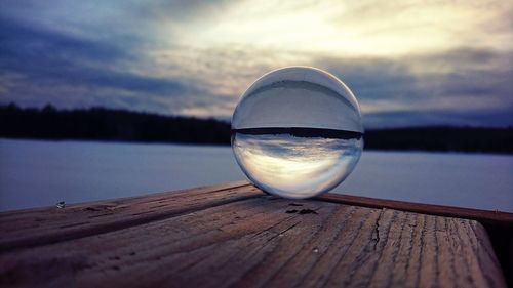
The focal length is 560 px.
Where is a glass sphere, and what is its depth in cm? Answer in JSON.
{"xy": [297, 132], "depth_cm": 33.0}
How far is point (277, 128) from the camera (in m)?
0.333
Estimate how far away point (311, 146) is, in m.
0.328
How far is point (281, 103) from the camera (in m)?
0.334
